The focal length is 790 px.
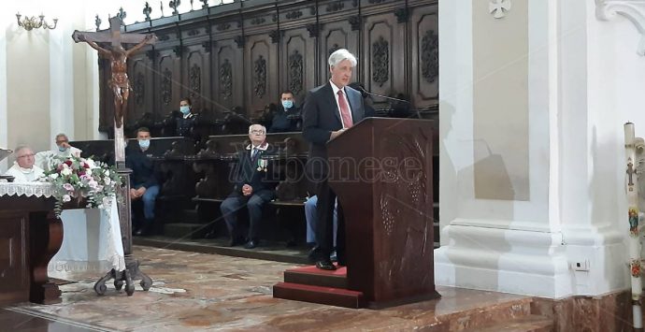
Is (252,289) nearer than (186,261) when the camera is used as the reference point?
Yes

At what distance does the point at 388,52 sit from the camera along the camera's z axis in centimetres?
911

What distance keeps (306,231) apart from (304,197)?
0.36m

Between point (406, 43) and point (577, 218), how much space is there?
3.97 metres

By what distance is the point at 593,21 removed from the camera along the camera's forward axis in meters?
5.45

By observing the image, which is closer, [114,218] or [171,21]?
[114,218]

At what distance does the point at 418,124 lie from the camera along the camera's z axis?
4.86m

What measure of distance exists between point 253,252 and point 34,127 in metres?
6.54

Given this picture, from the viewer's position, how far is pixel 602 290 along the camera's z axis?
5.36 m

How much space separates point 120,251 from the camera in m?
5.50

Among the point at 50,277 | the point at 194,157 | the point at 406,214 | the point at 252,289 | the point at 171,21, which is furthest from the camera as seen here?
the point at 171,21

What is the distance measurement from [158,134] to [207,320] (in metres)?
8.02

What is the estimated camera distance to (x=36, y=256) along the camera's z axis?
17.9 ft

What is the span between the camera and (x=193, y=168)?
951 centimetres

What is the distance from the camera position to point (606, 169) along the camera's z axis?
5496mm

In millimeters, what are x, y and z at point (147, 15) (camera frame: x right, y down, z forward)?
(-2697, -2316, 12195)

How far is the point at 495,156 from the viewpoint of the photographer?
18.5ft

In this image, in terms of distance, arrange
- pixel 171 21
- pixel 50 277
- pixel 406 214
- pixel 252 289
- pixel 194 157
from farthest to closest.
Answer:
pixel 171 21, pixel 194 157, pixel 50 277, pixel 252 289, pixel 406 214

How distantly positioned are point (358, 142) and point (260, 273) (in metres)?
2.36

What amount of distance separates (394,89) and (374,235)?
15.4 ft

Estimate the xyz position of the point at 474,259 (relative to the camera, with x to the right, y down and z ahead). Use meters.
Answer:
(1.08, 0.66, 5.64)

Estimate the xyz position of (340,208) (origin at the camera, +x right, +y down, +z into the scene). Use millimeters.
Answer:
(115, 266, 5004)

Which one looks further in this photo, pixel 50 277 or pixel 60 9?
pixel 60 9
